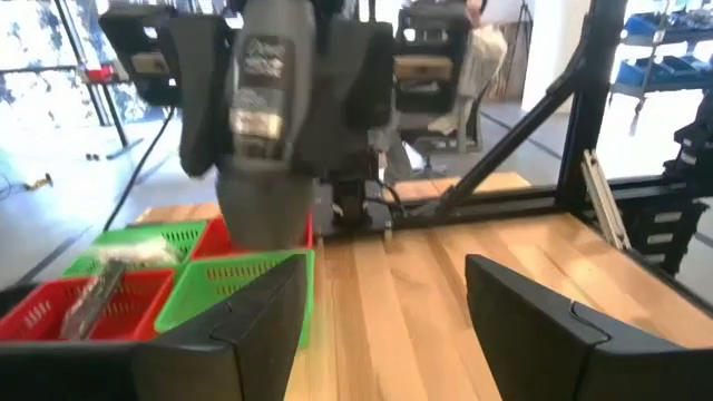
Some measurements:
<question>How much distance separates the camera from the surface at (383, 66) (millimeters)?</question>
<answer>Approximately 170mm</answer>
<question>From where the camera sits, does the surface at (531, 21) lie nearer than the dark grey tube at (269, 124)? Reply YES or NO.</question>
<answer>NO</answer>
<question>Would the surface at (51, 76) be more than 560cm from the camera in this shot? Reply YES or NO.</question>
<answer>NO</answer>
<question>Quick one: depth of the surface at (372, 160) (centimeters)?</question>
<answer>Approximately 53.7cm</answer>
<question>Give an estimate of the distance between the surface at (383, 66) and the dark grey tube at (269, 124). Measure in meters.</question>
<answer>Approximately 0.063m</answer>
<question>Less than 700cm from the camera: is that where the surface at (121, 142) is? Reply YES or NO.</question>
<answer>YES</answer>
